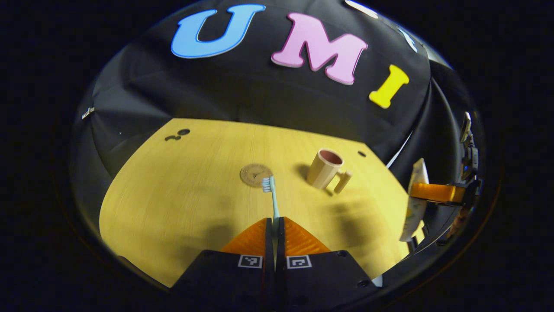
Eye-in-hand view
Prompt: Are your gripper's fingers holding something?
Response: Yes, they are holding a toothbrush.

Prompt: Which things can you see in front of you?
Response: I can see a toothbrush, a mug, a round coaster-like disc, a wooden tabletop, a dark cloth and some colorful letters.

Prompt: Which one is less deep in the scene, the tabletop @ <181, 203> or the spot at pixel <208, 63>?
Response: the tabletop @ <181, 203>

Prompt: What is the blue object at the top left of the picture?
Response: It is a large blue letter U.

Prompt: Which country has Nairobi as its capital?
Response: Kenya

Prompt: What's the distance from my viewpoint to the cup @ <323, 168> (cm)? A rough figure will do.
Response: 32 cm

